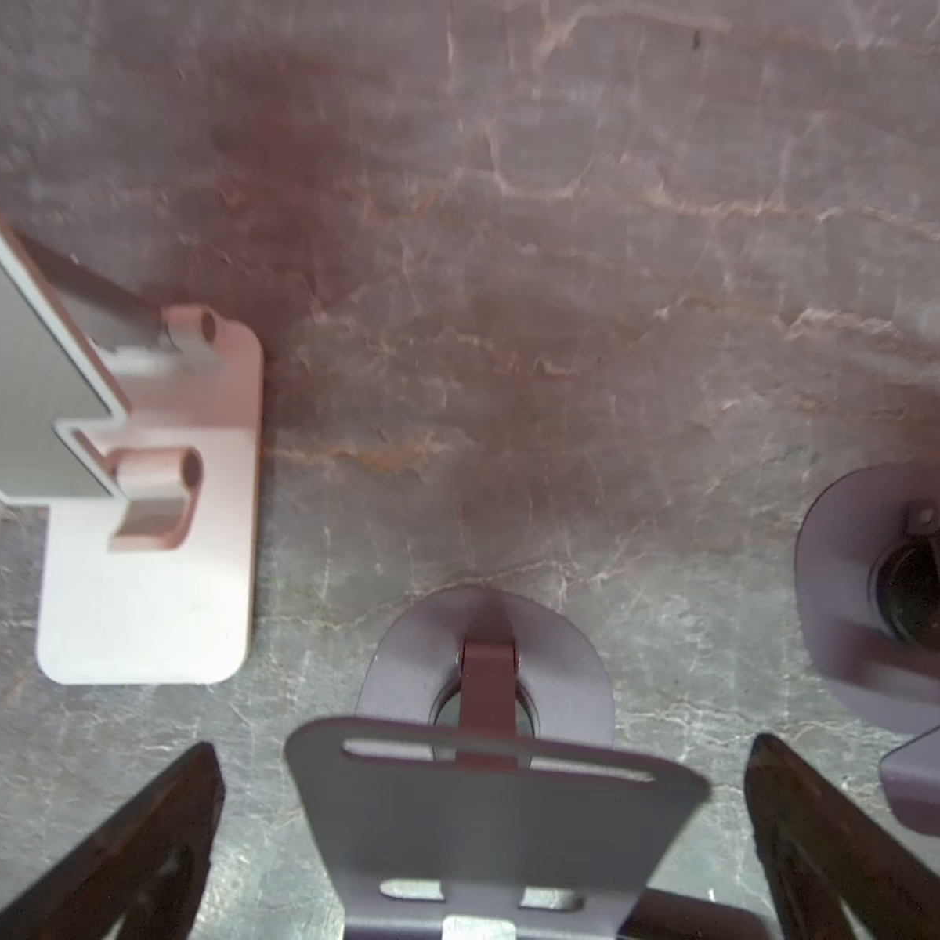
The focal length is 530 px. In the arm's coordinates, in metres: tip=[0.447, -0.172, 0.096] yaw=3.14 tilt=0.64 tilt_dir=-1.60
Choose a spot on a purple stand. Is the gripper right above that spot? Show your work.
Purple stand: pixel (493, 822)
Going straight down, the gripper lands at: (484, 763)
Offset right in the picture ~ 0.001 m
Offset up in the picture ~ -0.003 m
Picture right, in the arm's axes = (cos(yaw), sin(yaw)) = (cos(3.14), sin(3.14)) = (-1.000, 0.002)
Picture up, in the arm's axes = (-sin(yaw), cos(yaw)) = (-0.002, -1.000)
Move = offset right * picture right + offset up * picture up = 0.001 * (-1.000, 0.002) + (-0.003) * (-0.002, -1.000) = (-0.001, 0.003) m
Goal = tip + move = (0.447, -0.172) + (-0.001, 0.003) = (0.446, -0.169) m
Distance to move = sqrt((-0.001)**2 + 0.003**2) = 0.003 m
Lined up (within 0.02 m)? 0.003 < 0.02, so yes
